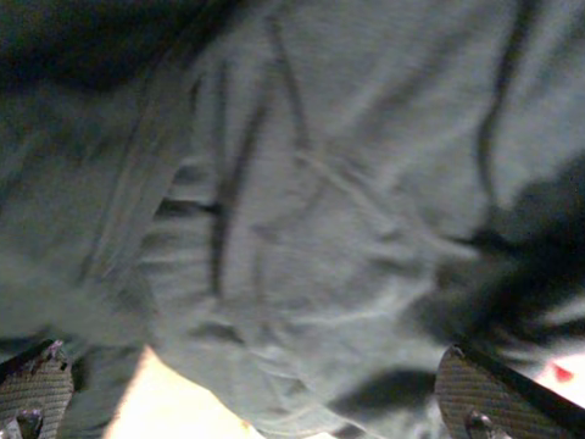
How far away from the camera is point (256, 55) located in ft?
0.611

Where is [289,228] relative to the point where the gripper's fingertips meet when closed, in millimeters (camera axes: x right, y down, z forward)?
(7, -29, 134)

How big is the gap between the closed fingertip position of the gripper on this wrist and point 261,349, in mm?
180

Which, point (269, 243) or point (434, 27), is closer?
point (434, 27)

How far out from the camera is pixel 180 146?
20.1 centimetres

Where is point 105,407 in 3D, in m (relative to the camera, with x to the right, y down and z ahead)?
(-0.136, 0.138, 0.275)

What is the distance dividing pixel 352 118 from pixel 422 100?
0.115 feet

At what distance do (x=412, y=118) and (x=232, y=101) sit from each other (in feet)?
0.301

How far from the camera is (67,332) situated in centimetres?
24.3

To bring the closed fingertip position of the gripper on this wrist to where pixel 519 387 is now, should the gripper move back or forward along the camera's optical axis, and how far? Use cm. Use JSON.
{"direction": "back", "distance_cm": 2.0}

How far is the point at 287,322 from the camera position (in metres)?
0.258

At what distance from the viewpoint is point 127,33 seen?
0.573 ft

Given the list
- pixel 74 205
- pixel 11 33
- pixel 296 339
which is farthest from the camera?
pixel 296 339

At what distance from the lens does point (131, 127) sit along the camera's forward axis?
0.193 meters

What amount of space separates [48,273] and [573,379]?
36.0 cm

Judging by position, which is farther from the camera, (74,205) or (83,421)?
(83,421)

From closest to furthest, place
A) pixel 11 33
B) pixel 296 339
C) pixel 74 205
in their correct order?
pixel 11 33
pixel 74 205
pixel 296 339

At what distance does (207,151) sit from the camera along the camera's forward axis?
204mm

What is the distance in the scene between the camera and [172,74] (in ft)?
0.606

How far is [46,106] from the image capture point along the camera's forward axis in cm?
18.3

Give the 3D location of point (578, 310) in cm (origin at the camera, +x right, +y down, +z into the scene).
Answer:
(16.7, 5.3, 24.8)

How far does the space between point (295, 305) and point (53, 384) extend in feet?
0.587

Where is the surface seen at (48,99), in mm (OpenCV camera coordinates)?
(-120, -59, 182)

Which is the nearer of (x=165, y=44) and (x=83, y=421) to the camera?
(x=165, y=44)

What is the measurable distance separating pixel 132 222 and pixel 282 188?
3.41 inches

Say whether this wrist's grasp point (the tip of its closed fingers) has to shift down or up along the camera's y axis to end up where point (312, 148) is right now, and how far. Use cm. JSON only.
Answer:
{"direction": "up", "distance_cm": 7.2}

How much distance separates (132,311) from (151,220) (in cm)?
6.7
